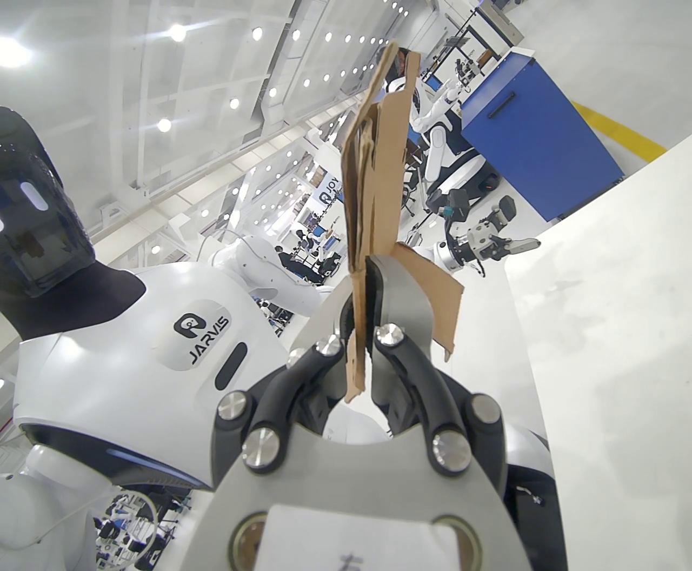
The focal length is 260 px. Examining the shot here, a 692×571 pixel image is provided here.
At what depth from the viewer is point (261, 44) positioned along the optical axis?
406.9 cm

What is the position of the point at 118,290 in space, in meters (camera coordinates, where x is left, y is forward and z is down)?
(0.308, 0.326, 0.022)

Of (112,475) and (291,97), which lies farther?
(291,97)

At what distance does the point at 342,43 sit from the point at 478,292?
630.2 cm

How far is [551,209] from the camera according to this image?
143.6cm

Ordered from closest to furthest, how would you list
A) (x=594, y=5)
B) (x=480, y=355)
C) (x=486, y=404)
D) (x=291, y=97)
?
(x=486, y=404), (x=480, y=355), (x=594, y=5), (x=291, y=97)

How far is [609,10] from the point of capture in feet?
8.357

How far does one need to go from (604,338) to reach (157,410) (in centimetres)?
63.7

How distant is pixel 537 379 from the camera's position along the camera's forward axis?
45.6cm

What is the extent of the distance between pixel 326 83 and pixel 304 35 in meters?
1.344

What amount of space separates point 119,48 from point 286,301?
399.9cm

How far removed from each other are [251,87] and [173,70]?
157.0 cm

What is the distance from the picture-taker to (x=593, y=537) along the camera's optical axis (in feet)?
0.903

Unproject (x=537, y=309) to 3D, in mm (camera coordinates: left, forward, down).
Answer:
(-386, 540, 74)

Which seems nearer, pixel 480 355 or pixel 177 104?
pixel 480 355

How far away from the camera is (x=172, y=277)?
0.370 m

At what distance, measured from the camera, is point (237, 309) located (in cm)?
38.1

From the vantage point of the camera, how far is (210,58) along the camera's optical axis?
352.6 cm

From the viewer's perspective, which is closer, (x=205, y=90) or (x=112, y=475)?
(x=112, y=475)

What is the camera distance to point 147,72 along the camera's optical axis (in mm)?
2942

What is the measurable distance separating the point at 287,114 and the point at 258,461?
6825mm

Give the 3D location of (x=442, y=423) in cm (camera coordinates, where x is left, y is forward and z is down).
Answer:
(-2.2, 6.3, 3.6)

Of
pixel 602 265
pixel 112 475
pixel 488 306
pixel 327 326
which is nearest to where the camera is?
pixel 327 326
